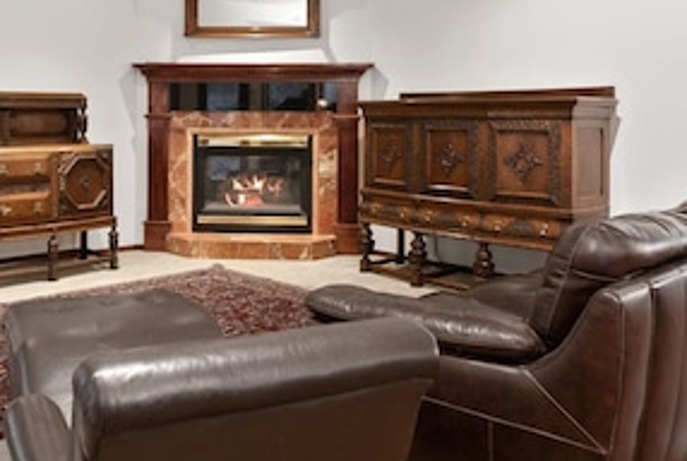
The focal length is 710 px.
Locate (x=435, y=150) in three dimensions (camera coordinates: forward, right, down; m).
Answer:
(4.89, 0.60, -0.56)

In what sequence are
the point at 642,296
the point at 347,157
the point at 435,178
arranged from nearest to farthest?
1. the point at 642,296
2. the point at 435,178
3. the point at 347,157

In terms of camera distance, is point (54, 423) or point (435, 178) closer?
point (54, 423)

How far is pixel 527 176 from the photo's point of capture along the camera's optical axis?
14.7ft

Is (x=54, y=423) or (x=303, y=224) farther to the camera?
(x=303, y=224)

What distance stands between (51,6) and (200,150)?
167 cm

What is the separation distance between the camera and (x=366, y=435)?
1347 mm

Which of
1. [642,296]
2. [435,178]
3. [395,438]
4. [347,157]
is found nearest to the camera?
[395,438]

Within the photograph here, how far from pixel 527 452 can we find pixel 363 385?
0.85 m

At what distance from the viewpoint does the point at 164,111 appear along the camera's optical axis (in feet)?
18.7

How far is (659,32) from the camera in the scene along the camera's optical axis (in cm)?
444

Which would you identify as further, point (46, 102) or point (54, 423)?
point (46, 102)

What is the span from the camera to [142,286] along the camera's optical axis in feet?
15.4

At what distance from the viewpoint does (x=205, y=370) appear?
1.10 metres

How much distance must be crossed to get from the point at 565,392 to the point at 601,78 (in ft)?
11.1

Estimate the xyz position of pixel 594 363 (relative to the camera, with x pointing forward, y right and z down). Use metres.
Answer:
(1.79, 0.56, 0.29)

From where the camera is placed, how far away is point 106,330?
2441 mm

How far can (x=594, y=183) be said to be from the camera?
4607 millimetres

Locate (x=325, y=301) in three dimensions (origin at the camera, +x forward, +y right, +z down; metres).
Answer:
(2.20, -0.07, 0.20)

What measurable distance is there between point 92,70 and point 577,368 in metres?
4.80

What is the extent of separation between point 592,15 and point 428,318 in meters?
3.39

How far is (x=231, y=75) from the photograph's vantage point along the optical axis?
5574 mm

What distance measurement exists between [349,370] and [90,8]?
5.09 m
